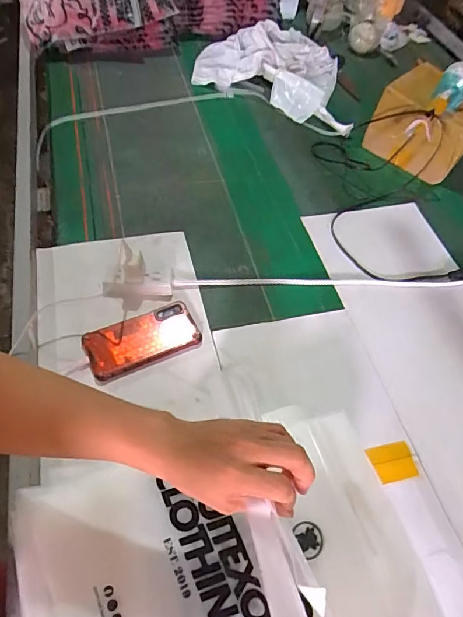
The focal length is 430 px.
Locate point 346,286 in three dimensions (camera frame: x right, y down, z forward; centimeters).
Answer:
(19.9, -3.9, 74.1)

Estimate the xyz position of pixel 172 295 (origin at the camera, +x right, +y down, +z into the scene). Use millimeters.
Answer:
(-97, -21, 695)

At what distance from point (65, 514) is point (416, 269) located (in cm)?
67.5

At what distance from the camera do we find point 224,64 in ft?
3.727

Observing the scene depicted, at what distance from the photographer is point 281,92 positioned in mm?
1066

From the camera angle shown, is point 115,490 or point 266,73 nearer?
point 115,490

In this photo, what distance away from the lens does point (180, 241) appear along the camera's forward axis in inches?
29.70

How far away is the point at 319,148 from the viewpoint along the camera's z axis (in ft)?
3.206

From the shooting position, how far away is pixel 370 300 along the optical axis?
2.368ft

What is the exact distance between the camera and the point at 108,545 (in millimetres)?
470

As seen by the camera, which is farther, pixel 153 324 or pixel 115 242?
pixel 115 242

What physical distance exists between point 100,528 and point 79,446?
0.154 metres

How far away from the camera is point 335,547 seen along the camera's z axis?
1.547 ft

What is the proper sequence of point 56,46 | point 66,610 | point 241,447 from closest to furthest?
point 241,447 → point 66,610 → point 56,46

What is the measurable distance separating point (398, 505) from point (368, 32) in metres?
1.296

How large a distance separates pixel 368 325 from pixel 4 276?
1.583 meters

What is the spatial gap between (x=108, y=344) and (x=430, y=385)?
479mm

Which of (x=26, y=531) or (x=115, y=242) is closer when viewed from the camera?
(x=26, y=531)

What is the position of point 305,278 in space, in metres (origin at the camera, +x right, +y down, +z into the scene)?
(0.129, -0.053, 0.746)

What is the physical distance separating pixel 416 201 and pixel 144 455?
2.516ft

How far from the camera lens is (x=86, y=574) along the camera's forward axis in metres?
0.448

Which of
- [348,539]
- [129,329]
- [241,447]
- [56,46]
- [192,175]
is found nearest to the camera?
[241,447]

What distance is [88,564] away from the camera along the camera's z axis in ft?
1.490
